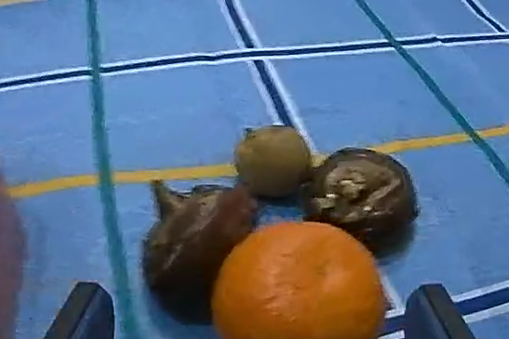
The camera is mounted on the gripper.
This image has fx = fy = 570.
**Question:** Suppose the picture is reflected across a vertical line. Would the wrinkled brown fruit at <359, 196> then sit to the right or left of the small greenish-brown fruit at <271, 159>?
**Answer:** left

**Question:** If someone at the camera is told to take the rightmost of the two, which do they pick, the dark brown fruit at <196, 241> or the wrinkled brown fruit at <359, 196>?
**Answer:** the wrinkled brown fruit

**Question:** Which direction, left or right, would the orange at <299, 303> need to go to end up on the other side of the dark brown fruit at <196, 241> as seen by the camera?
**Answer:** left

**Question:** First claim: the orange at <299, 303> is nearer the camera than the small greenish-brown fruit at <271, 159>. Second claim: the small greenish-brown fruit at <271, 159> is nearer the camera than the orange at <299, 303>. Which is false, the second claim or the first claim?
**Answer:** the second claim

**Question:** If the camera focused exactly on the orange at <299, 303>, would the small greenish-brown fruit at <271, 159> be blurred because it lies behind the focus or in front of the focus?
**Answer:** behind the focus

